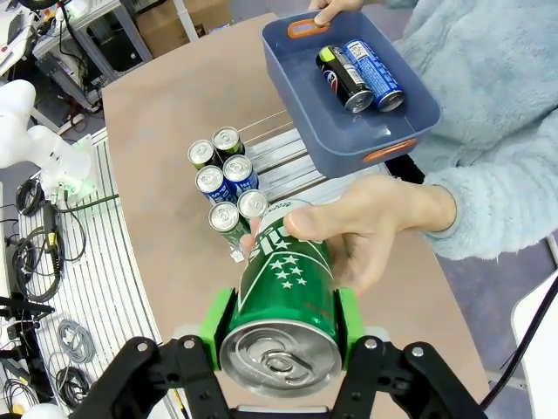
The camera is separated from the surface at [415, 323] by 22.1 in.
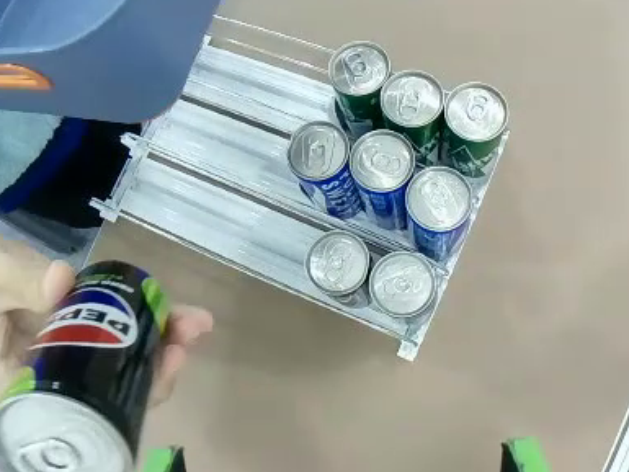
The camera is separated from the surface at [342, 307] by 22.2 in.
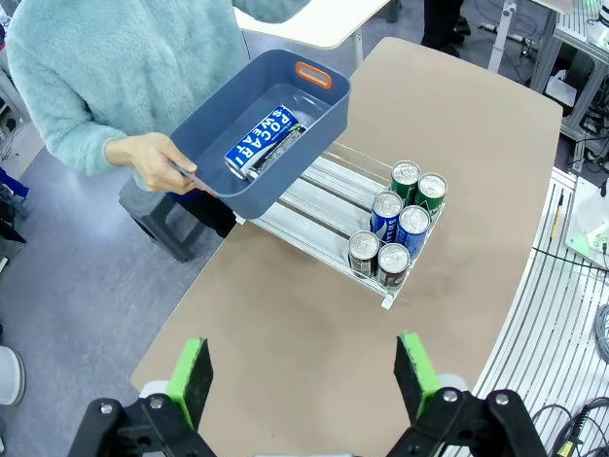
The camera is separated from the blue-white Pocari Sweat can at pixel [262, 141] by 22.1 in.
